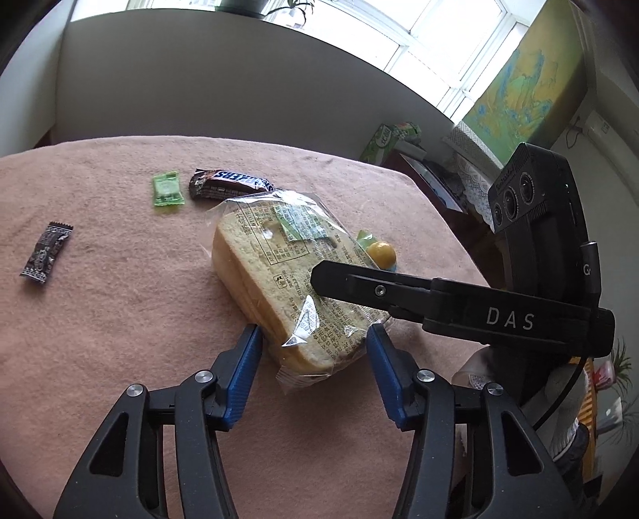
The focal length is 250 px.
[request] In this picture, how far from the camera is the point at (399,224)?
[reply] 29.9 cm
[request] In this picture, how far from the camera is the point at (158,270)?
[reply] 13.2 cm
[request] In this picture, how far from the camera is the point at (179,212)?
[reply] 16.6 cm
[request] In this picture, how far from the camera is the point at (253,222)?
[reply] 12.9 cm
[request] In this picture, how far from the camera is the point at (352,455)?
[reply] 10.9 cm
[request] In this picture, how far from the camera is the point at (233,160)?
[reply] 23.6 cm
